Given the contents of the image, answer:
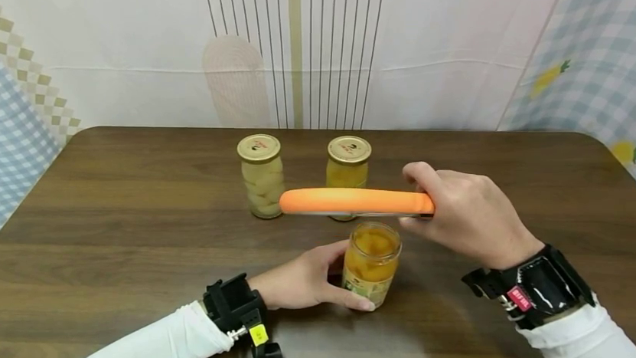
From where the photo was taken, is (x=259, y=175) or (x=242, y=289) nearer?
(x=242, y=289)

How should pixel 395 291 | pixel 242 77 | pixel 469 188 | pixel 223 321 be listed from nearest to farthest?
pixel 469 188, pixel 223 321, pixel 395 291, pixel 242 77

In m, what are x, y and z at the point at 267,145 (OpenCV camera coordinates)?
(-0.065, -0.048, 0.466)

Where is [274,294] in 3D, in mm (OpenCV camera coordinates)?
(-47, 138, 395)

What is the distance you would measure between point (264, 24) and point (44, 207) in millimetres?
459

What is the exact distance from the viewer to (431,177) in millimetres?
333

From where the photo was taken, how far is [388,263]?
38.3 centimetres

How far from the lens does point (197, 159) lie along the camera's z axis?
64.9cm

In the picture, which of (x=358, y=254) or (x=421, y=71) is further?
(x=421, y=71)

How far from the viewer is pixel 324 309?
464 millimetres

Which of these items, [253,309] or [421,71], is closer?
[253,309]

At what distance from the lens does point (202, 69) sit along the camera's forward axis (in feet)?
1.942

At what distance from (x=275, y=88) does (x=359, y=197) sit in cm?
38.2

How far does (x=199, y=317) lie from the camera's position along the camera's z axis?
1.205ft

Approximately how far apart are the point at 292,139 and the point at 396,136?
0.658 ft

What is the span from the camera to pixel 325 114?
68.2cm

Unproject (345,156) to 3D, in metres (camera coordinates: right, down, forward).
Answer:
(0.033, -0.031, 0.453)

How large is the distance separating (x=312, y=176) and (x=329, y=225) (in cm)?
10.2

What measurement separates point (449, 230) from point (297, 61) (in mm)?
385

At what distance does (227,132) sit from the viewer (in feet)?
2.336

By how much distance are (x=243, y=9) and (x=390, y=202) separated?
15.15 inches

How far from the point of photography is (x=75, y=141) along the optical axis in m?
0.669

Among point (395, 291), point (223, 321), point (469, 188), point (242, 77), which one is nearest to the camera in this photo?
point (469, 188)
